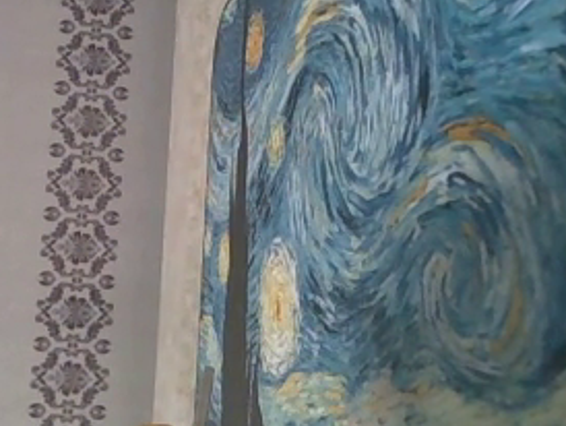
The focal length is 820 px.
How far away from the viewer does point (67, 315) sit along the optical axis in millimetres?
739

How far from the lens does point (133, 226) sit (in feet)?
2.500

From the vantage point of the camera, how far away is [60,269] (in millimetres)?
740

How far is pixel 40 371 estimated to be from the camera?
73.0 centimetres

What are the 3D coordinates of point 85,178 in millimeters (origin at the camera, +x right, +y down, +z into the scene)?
(-186, -32, 751)

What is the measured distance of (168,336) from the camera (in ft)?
2.143

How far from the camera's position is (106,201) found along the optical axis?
2.481ft

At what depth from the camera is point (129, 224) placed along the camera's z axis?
29.95 inches

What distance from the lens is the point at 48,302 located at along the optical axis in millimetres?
735

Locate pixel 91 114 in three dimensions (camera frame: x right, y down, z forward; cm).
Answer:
(-18.2, -9.3, 75.6)

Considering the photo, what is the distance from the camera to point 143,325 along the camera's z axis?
75.9 centimetres
